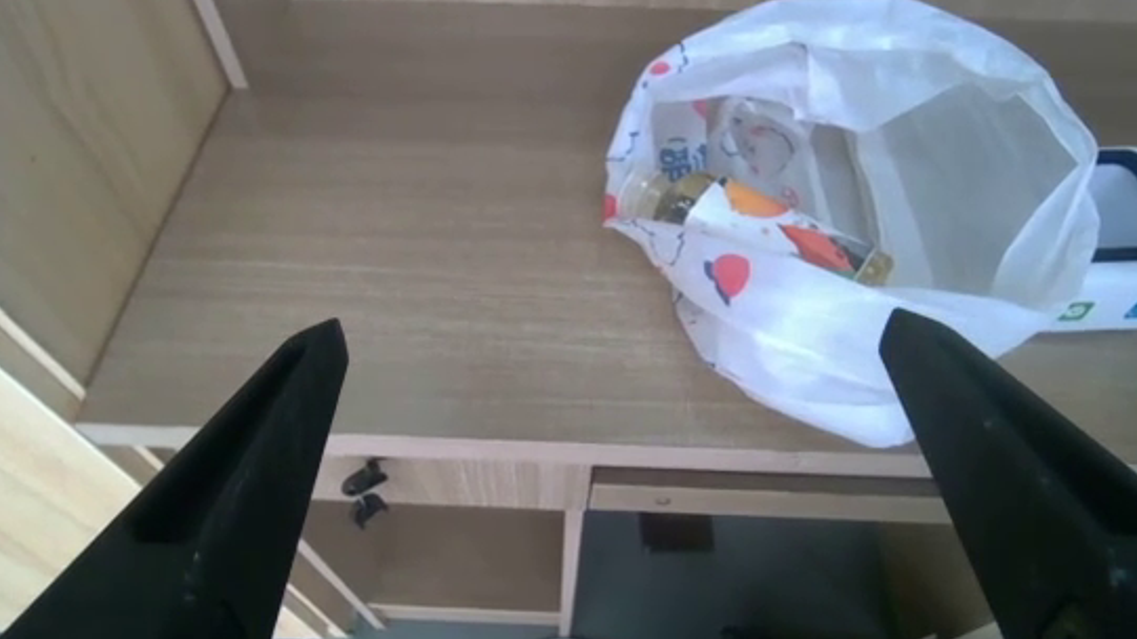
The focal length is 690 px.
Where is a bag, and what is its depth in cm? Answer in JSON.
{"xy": [864, 188], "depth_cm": 50.9}
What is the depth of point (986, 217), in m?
0.426
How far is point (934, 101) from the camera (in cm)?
46.4
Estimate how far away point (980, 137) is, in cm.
43.7
